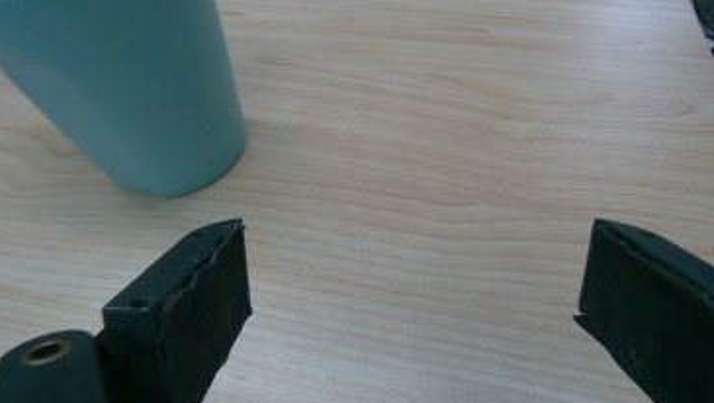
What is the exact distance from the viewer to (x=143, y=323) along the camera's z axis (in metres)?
0.06

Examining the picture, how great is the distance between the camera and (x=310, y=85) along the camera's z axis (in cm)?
25.9

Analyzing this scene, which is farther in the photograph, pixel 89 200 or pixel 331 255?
pixel 89 200

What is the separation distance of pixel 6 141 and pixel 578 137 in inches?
12.25

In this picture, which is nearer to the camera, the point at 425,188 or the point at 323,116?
the point at 425,188

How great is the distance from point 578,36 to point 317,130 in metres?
0.18

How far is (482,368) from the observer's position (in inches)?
5.72

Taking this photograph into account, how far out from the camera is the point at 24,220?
0.683ft

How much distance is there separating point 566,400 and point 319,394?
8.3cm

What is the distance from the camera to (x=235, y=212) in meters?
0.20

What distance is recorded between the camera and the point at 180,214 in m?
0.20

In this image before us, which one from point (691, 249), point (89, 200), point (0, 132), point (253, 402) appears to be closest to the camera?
point (253, 402)

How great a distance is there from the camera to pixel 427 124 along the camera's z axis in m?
0.23

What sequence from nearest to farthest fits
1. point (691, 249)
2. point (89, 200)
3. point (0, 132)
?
point (691, 249) < point (89, 200) < point (0, 132)

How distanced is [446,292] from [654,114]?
15.9cm

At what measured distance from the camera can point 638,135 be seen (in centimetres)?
21.1

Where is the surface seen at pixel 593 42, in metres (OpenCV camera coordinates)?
(0.152, -0.103, 0.268)

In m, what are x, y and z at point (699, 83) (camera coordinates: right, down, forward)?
(0.195, -0.068, 0.234)

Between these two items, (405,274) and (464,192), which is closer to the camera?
(405,274)

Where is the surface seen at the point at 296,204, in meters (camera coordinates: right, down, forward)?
(-0.028, 0.001, 0.200)

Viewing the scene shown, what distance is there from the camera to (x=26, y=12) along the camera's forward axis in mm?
128

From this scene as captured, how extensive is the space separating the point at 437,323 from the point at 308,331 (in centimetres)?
4.9

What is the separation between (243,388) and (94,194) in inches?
5.15
